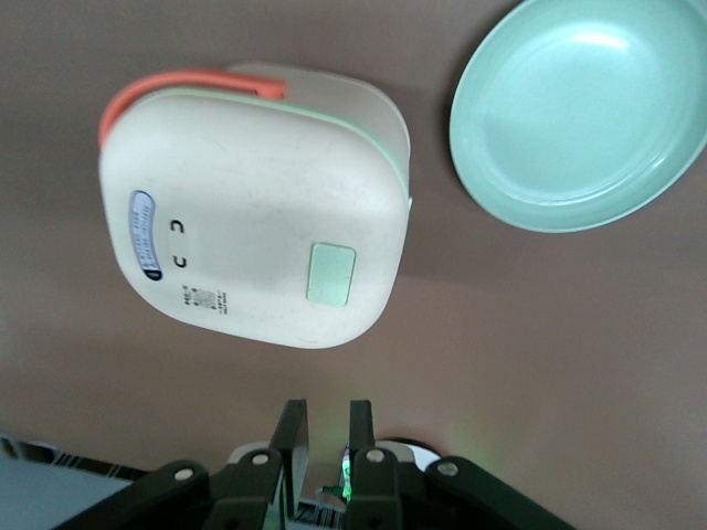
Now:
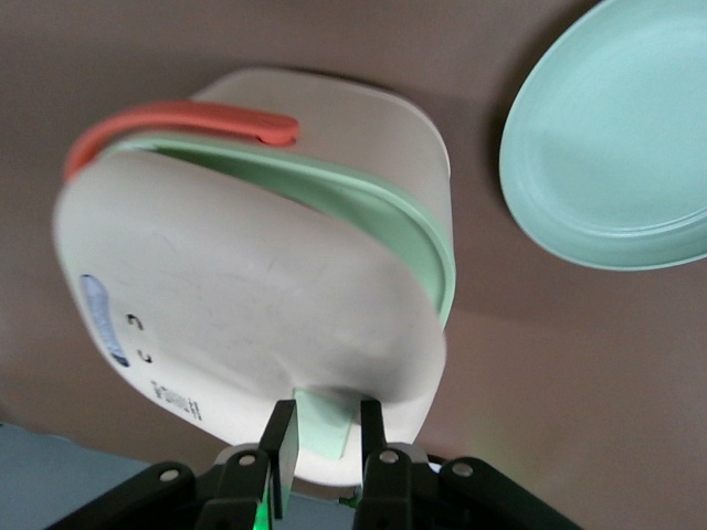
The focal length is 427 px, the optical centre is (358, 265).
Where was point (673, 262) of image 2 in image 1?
[596, 222]
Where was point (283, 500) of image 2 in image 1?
on the gripper
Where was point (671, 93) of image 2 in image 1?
[576, 80]
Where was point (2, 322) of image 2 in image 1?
[0, 315]
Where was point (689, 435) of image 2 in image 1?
[636, 397]
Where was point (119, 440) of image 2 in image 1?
[105, 441]
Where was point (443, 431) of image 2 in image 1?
[420, 411]
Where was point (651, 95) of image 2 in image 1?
[562, 82]
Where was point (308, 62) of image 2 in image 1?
[293, 60]
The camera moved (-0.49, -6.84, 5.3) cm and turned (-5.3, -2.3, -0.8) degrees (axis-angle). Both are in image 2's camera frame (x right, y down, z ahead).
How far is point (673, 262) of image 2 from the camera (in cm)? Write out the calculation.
Match in image 1: (596, 222)
Lens distortion: small
Without the rotation = (596, 222) rotated by (5.3, 2.3, 0.8) degrees = (623, 184)
Parallax in y = 184 - 262 = -78 px
Pixels from centre = 184 - 265 = -81 px
Depth = (focal length * move down - pixels from centre * move ahead) / parallax = (427 * (-6.84) - (-81) * 5.3) / (-78) = (-2920.68 - (-429.3)) / (-78) = -2491.38 / (-78) = 31.9 cm
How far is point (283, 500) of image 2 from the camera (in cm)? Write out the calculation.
Match in image 1: it moves with the camera, so can't triangulate
Depth: about 12.8 cm
